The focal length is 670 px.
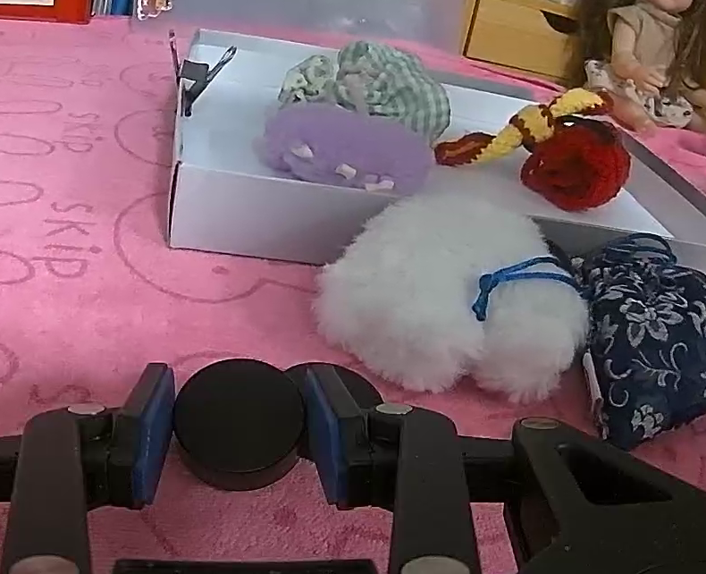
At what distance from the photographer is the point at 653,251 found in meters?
0.249

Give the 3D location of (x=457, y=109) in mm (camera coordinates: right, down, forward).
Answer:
(77, -125, 464)

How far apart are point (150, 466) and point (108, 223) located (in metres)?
0.163

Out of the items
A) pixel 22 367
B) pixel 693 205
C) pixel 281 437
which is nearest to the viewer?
pixel 281 437

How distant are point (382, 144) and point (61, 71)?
23.0 centimetres

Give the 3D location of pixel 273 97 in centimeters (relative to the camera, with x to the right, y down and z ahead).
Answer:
(-4.9, -12.0, 40.9)

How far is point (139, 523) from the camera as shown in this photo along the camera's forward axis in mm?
143

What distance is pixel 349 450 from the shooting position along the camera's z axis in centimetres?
10.4

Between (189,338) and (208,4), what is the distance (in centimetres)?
43.2

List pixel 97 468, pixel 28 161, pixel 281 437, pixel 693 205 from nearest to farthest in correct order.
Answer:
pixel 97 468 < pixel 281 437 < pixel 28 161 < pixel 693 205

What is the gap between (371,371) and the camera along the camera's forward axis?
20.8 centimetres

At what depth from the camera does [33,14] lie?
1.617ft

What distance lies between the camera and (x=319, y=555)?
15.1 cm

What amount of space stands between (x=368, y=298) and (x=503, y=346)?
4.4 centimetres

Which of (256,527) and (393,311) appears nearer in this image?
(256,527)

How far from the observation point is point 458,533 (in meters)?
0.073

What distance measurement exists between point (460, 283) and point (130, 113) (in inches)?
9.13

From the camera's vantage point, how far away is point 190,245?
0.799ft

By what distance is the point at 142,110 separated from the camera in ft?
1.161

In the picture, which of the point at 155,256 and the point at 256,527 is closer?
the point at 256,527

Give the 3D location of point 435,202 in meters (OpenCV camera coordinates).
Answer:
(0.029, -0.029, 0.228)

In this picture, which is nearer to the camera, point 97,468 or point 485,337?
point 97,468

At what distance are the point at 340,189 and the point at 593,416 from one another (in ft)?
0.398
